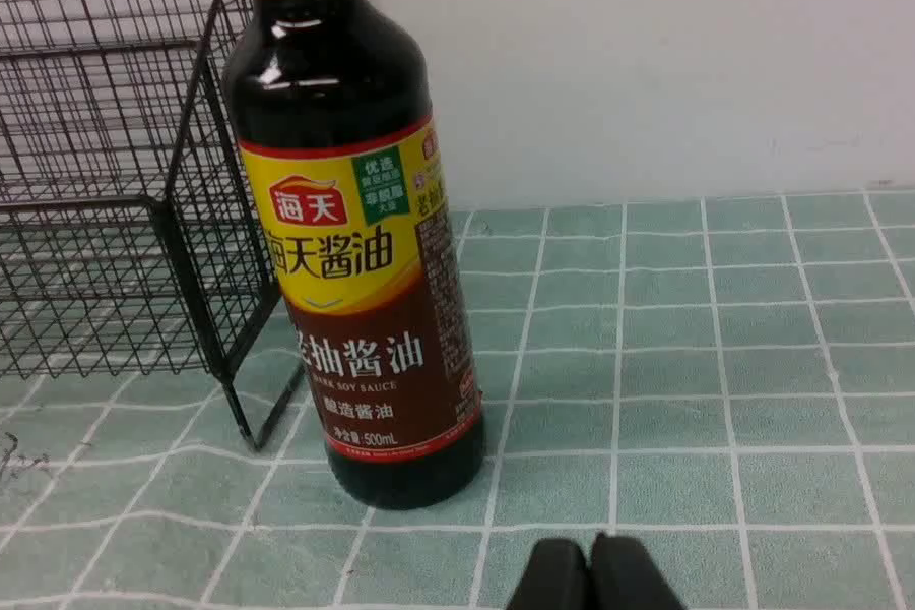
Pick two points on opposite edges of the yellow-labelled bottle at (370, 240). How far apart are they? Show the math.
Physical size ≈ 5.6 cm
Opposite edges: (272, 258), (451, 226)
Apparent size = √((451 − 272)² + (258 − 226)²) = 182 px
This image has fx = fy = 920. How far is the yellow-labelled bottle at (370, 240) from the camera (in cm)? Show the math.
Depth = focal length × physical size / apparent size = 920 × 5.6 / 182 = 28.3 cm
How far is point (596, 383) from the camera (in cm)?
41.9
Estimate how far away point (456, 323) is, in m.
0.318
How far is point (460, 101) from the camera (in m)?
0.547
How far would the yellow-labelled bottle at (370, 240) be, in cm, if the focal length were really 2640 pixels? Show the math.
Depth = focal length × physical size / apparent size = 2640 × 5.6 / 182 = 81.2 cm
